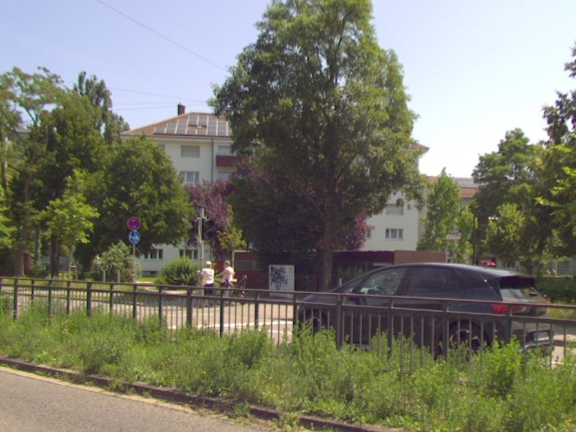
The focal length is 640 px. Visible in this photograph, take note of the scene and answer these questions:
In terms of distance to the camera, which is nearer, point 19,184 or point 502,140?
point 19,184

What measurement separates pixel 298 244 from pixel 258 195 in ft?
11.8

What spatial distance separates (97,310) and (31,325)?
100 cm

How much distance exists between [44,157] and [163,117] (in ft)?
80.2

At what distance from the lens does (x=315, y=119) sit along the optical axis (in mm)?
30952

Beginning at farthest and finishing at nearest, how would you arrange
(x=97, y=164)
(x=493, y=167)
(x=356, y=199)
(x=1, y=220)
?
1. (x=493, y=167)
2. (x=97, y=164)
3. (x=1, y=220)
4. (x=356, y=199)

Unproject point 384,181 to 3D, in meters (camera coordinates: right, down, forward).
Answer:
(4.45, -1.53, 29.59)

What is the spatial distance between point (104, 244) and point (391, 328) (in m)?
38.1

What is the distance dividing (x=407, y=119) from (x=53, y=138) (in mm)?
32181

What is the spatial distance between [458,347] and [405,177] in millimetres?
22935

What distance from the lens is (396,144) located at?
26.8m

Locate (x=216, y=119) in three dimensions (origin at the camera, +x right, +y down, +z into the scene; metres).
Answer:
(-7.76, -10.14, 71.43)

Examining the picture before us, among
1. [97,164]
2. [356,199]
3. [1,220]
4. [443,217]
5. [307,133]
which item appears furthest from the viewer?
[97,164]

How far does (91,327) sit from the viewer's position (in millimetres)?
9453

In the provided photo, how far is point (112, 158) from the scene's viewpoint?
153ft

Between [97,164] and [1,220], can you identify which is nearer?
[1,220]

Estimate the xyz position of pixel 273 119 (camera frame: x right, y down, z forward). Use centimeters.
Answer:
(-54, -363, 2533)

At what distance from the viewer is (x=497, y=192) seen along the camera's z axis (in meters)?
71.6

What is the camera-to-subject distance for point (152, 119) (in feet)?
232

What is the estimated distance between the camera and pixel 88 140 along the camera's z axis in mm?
50887

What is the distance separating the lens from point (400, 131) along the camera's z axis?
2666cm

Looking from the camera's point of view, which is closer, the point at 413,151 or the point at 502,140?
the point at 413,151

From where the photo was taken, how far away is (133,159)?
4500 centimetres
